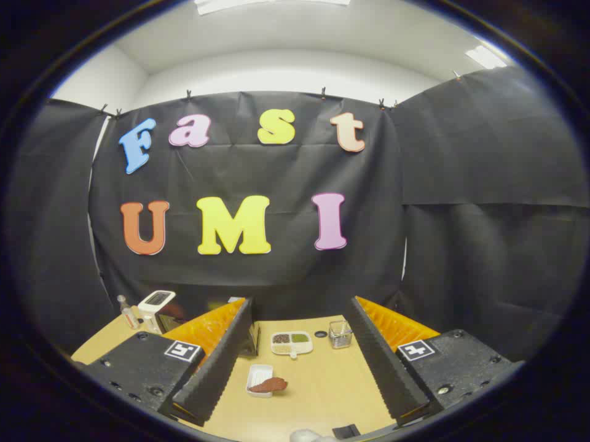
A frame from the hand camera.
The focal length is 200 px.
**Question:** Point (262, 253) or the white divided tray at (292, 343), farther from camera?
**Answer:** point (262, 253)

**Question:** Which is closer to where the photo was taken from, point (343, 337) or point (164, 184)?
**Answer:** point (343, 337)

**Question:** distance camera point (191, 341)
I need it in millimeters.
**Answer:** about 75 millimetres

**Question:** What's the straight distance from point (428, 201) over to the white divided tray at (292, 343), in millimeters?
**Answer:** about 931 millimetres

**Question:** Is the camera more than 1400 millimetres away from point (284, 347)?
**Answer:** no

**Question:** Along the viewing direction, how far away is point (428, 201), in millimeters?
**Answer:** about 777 millimetres

**Question:** Could you check if point (415, 109) is closer to the camera than 2000 millimetres?
**Answer:** yes

